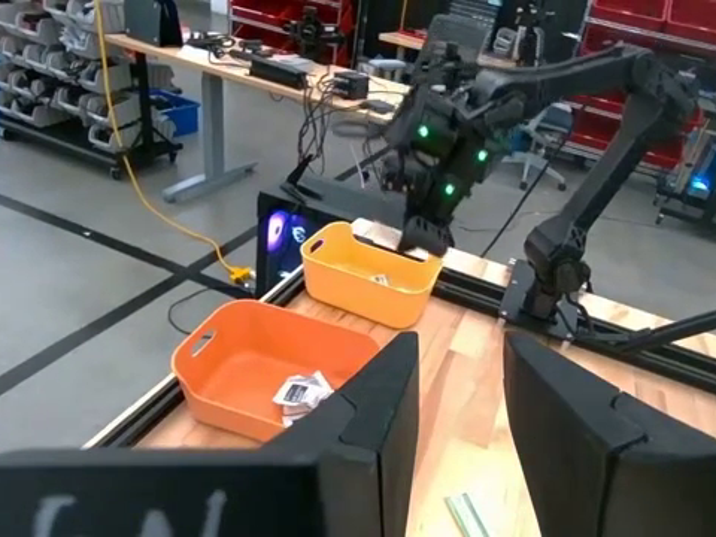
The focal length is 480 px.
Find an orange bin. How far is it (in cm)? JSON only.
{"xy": [255, 343], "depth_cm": 60.8}
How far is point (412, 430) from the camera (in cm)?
8.9
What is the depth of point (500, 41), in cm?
381.7
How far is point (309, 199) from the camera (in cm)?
141.8
